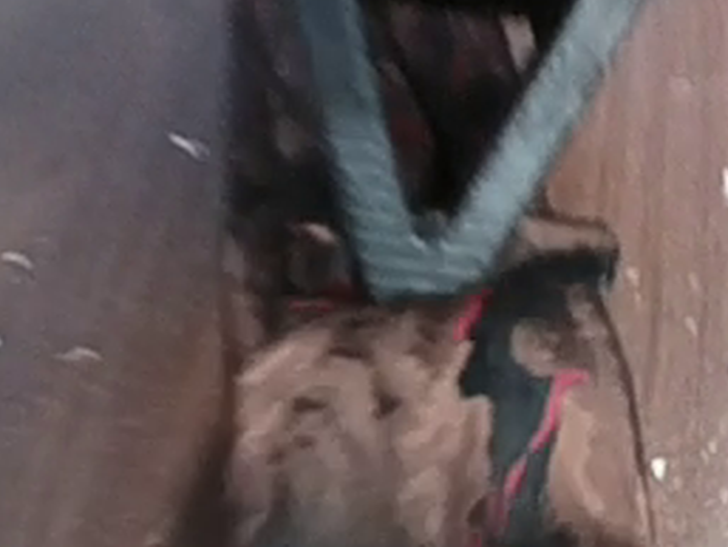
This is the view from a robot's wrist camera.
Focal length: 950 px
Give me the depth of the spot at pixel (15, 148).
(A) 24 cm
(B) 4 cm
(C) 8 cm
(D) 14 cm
(A) 24 cm

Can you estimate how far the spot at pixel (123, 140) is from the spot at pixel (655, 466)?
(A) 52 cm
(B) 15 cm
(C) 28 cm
(B) 15 cm

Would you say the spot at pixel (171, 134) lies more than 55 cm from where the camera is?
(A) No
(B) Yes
(A) No

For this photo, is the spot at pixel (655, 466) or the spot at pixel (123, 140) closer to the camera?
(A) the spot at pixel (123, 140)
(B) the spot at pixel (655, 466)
(B) the spot at pixel (655, 466)

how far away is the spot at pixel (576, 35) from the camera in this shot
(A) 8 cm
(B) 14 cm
(B) 14 cm

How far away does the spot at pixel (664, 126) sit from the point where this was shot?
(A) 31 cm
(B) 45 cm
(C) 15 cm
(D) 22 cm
(D) 22 cm

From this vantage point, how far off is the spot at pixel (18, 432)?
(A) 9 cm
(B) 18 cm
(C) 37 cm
(B) 18 cm

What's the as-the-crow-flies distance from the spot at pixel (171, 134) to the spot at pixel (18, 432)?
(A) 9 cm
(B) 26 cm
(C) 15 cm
(A) 9 cm

